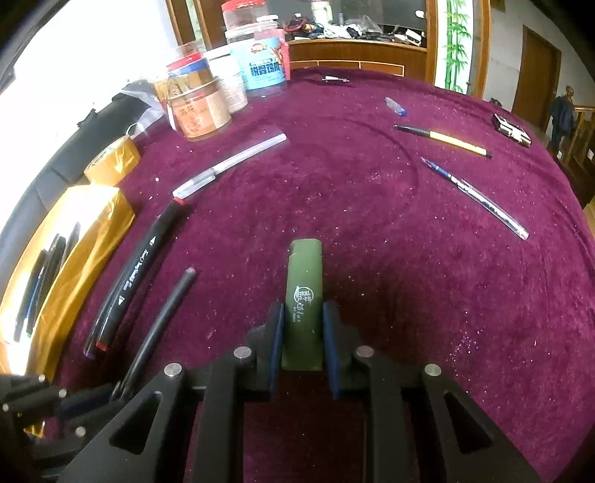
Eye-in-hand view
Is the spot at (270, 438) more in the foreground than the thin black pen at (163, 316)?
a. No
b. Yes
b
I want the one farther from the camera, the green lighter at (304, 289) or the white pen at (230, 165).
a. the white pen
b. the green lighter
a
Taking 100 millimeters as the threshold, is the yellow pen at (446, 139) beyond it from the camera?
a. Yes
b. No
a
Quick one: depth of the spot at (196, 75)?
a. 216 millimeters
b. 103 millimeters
a
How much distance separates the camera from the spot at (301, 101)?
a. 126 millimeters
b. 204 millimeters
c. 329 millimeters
c
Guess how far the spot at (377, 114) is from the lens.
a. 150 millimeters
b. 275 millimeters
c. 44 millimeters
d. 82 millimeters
b
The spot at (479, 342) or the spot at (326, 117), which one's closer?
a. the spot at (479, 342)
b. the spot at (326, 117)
a
